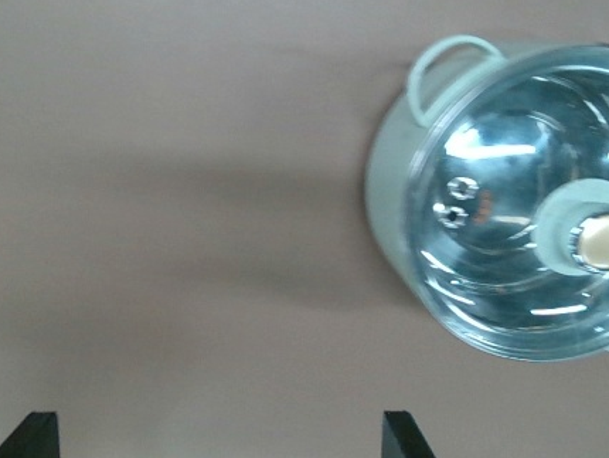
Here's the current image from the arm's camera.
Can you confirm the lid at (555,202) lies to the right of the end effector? Yes
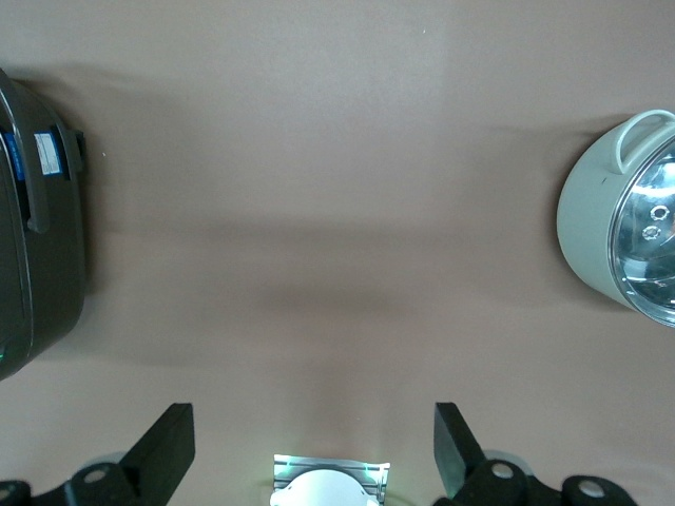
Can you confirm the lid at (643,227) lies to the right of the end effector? Yes
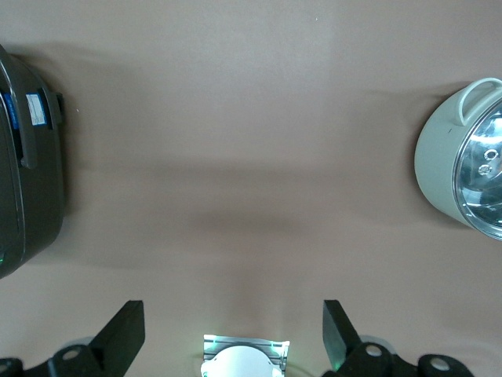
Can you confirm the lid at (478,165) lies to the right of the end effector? Yes
